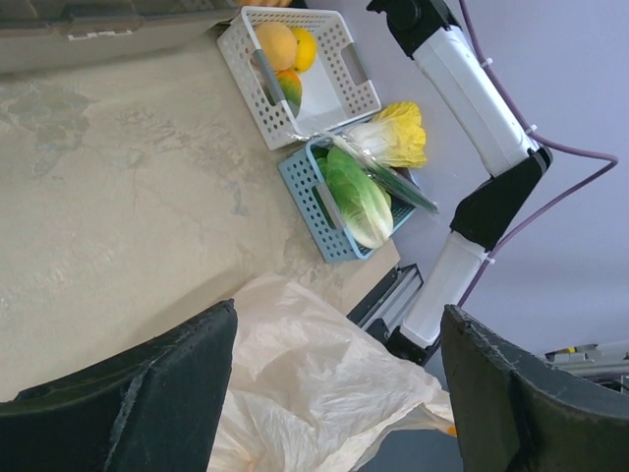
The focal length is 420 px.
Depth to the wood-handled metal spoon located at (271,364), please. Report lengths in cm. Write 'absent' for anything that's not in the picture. absent
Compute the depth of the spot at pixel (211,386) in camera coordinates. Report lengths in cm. 12 cm
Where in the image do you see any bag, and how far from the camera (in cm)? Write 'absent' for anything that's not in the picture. (312,383), 40 cm
